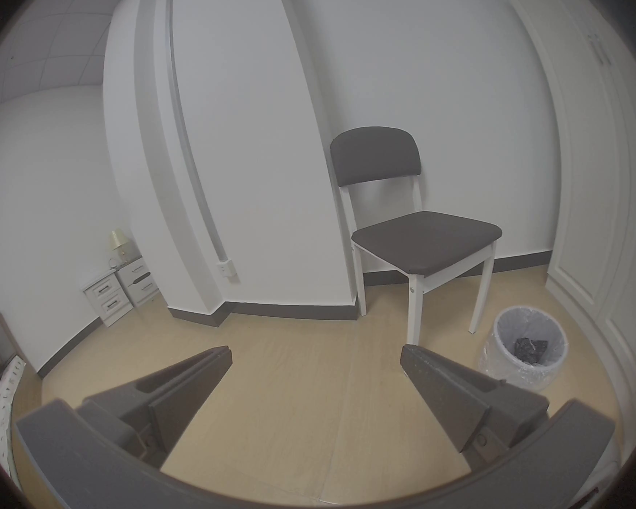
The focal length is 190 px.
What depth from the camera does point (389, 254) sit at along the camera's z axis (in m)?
0.453

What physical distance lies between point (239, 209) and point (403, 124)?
0.841m

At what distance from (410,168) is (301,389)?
94.1cm

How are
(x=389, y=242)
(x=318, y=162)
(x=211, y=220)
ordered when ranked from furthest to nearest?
(x=211, y=220) > (x=318, y=162) > (x=389, y=242)

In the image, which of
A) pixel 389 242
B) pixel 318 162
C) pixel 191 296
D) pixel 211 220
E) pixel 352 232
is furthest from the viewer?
pixel 191 296

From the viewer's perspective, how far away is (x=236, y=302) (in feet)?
3.451

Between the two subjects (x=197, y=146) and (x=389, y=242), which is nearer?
(x=389, y=242)

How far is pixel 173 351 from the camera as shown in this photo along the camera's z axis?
836 mm

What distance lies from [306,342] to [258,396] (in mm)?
307

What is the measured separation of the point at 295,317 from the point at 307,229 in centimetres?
49.2

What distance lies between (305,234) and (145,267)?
2010 mm

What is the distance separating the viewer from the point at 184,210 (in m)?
0.863

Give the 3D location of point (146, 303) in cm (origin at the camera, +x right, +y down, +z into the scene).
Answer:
(-178.6, 50.7, 147.8)

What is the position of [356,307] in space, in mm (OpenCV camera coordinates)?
(179, 243, 842)

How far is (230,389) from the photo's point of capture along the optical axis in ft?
1.990

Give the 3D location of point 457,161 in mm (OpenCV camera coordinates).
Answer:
(653, -434, 702)

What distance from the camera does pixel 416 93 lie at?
2.032 ft

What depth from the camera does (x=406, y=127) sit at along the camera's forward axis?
704 mm

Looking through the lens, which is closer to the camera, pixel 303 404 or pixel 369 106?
pixel 303 404

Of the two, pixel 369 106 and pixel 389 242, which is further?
pixel 369 106

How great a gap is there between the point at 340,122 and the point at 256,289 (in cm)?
93.8

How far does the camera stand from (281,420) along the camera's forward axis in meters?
0.480

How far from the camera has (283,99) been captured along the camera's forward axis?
21.43 inches
